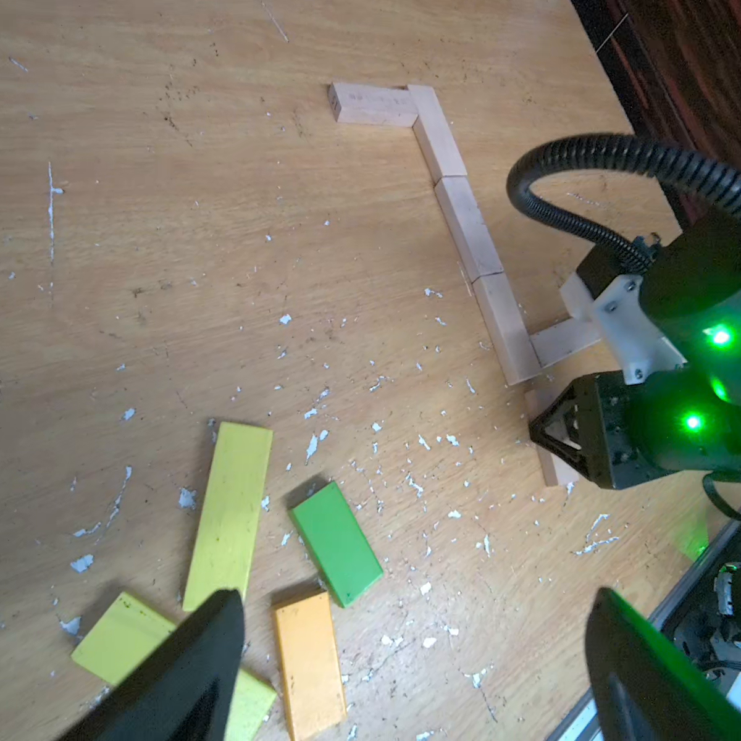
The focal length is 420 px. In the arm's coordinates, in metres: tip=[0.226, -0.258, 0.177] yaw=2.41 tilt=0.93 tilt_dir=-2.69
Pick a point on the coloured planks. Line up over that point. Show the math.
Coloured planks: pixel (227, 514)
Going straight down, the gripper lands at: (268, 571)
Gap right in the picture ≈ -0.026 m
Gap up in the picture ≈ 0.028 m
Picture right, in the arm's axes = (cos(yaw), sin(yaw)) = (cos(2.41), sin(2.41)) = (-0.744, 0.668)
Picture up, in the arm's axes = (-sin(yaw), cos(yaw)) = (-0.668, -0.744)
Move = gap right * picture right + gap up * picture up = -0.026 * (-0.744, 0.668) + 0.028 * (-0.668, -0.744) = (0.001, -0.038) m
New position = tip + move = (0.226, -0.258) + (0.001, -0.038) = (0.227, -0.296) m
Length of the move = sqrt(0.001^2 + (-0.038)^2) = 0.038 m
Lined up already (within 0.02 m)? 0.038 >= 0.02, so no
